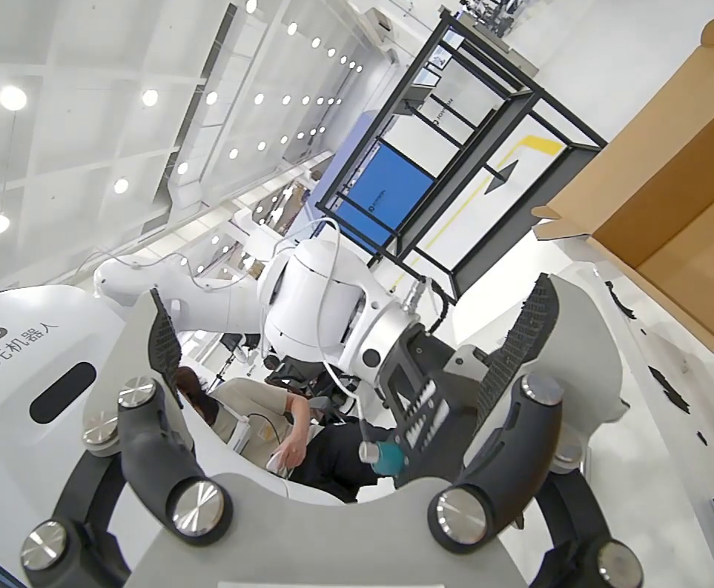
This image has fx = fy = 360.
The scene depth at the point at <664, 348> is 32.5 centimeters.
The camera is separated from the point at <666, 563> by 24.1 centimeters.
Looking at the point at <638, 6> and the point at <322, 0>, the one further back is the point at <322, 0>.
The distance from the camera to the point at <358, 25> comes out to 538.4 centimeters.
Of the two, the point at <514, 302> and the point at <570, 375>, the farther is the point at <514, 302>.
